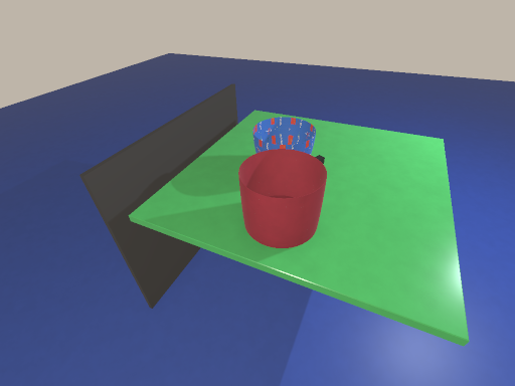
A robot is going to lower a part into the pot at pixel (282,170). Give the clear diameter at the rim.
247 mm.
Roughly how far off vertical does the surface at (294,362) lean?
90°.
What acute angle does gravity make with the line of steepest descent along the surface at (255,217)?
2°.
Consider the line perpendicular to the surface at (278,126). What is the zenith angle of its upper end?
85°.
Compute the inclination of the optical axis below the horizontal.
39°.
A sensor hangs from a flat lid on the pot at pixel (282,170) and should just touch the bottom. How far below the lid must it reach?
187 mm.
